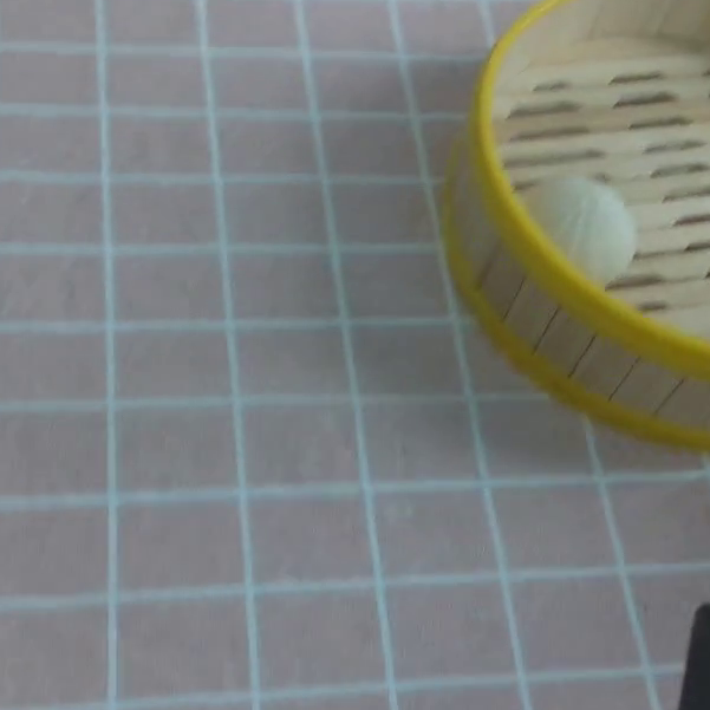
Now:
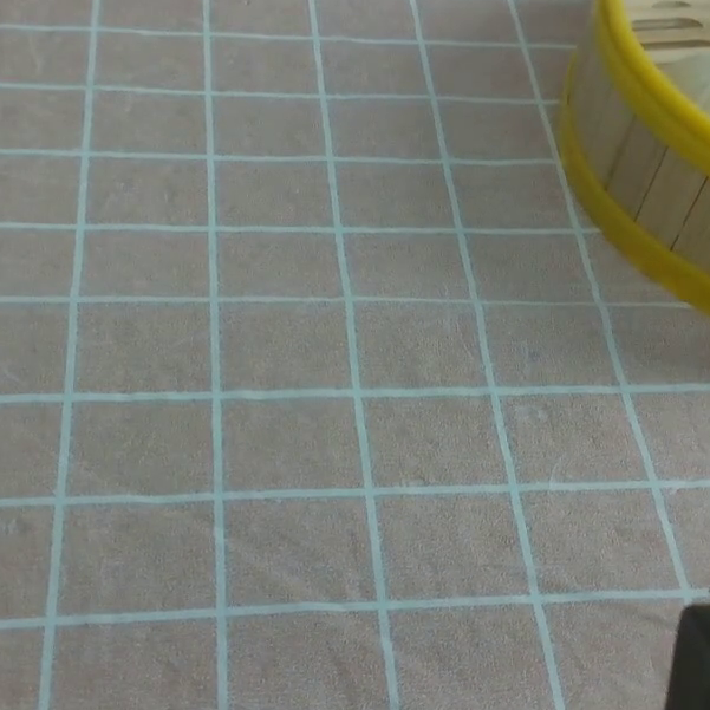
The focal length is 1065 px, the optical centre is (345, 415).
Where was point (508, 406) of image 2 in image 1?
[379, 503]
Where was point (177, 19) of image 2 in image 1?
[73, 96]
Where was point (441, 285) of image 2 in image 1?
[324, 378]
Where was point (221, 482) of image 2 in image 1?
[115, 583]
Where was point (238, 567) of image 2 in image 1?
[128, 667]
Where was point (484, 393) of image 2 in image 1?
[359, 490]
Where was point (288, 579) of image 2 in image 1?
[173, 676]
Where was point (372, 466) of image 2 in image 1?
[253, 563]
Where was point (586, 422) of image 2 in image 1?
[447, 515]
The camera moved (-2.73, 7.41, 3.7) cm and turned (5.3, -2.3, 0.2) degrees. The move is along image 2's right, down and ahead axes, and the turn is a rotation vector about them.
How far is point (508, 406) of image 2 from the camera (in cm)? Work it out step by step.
In image 1: (379, 503)
Lens distortion: small
With the camera's turn undone = (379, 503) rotated by (-5.3, 2.3, -0.2) degrees = (423, 603)
Parallax in y = 603 − 406 = 197 px
Pixels from centre = 603 − 415 = 188 px
Depth = (focal length × move down − pixels from centre × move ahead) / parallax = (1065 × 7.41 − 188 × 3.7) / 197 = (7891.65 − 695.6) / 197 = 7196.05 / 197 = 36.5 cm
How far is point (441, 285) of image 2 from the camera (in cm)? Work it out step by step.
In image 1: (324, 378)
Lens distortion: small
With the camera's turn undone = (324, 378) rotated by (-5.3, 2.3, -0.2) degrees = (367, 477)
Parallax in y = 477 − 285 = 192 px
Pixels from centre = 477 − 415 = 62 px
Depth = (focal length × move down − pixels from centre × move ahead) / parallax = (1065 × 7.41 − 62 × 3.7) / 192 = (7891.65 − 229.4) / 192 = 7662.25 / 192 = 39.9 cm
